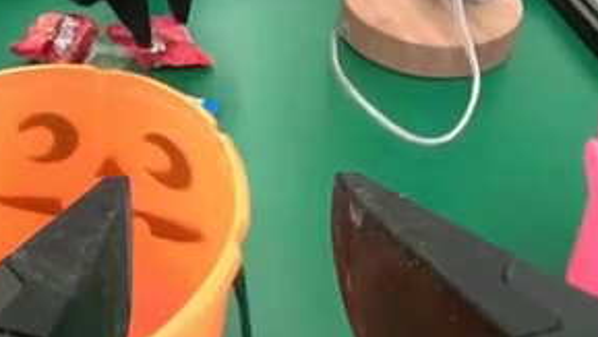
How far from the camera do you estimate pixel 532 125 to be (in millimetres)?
512

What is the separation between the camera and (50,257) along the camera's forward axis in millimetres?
73

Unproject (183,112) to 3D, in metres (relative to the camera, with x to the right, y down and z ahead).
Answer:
(-0.054, -0.026, 0.306)

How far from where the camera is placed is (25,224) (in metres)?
0.358

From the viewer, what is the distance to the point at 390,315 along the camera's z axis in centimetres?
9.2

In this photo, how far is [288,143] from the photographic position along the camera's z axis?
1.571 feet

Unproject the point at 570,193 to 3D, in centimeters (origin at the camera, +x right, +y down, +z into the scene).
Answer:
(16.6, 1.4, 46.8)

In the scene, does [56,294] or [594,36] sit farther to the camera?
[594,36]

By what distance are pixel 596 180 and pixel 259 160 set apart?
208mm

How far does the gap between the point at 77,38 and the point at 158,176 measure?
9.30 inches

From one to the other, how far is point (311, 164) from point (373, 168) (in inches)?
1.60

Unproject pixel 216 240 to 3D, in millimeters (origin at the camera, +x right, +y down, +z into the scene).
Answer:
(-40, 34, 322)

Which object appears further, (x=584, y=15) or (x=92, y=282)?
(x=584, y=15)

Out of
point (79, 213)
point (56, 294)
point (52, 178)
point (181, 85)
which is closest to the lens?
point (56, 294)

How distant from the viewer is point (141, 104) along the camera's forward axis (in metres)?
0.317

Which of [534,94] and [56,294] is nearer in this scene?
[56,294]

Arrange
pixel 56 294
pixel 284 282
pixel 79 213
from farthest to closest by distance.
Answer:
pixel 284 282 > pixel 79 213 > pixel 56 294

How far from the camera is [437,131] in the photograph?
1.644ft

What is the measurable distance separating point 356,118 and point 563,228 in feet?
0.480

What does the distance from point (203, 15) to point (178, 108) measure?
0.300 m

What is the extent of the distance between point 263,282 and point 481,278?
327mm

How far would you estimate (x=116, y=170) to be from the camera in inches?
13.73

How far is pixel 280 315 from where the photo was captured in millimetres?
385
